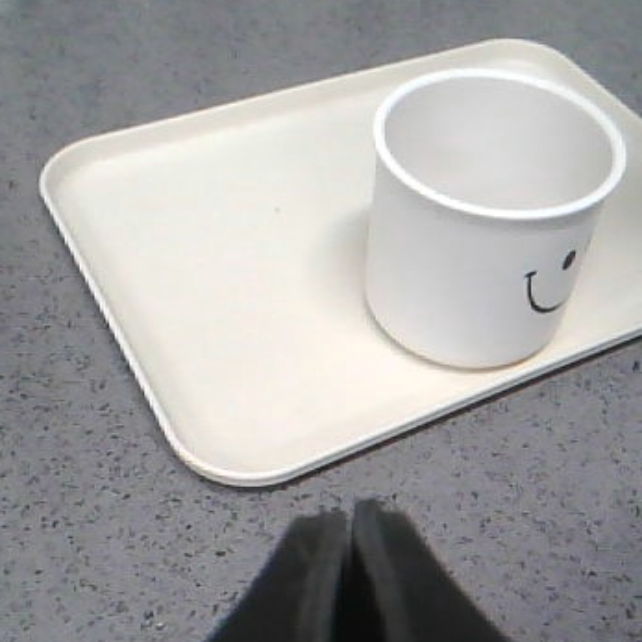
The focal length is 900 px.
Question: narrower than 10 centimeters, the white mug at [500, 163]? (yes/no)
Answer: Yes

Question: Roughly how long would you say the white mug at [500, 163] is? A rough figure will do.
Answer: Best guess, 12 centimeters.

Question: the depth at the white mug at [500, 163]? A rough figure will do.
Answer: 39 centimeters, roughly.

